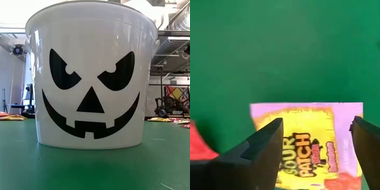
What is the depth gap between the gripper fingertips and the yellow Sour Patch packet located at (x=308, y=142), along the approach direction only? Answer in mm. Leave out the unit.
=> 11
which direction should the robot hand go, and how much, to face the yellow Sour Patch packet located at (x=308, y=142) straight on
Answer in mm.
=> left by 7 / down by 22
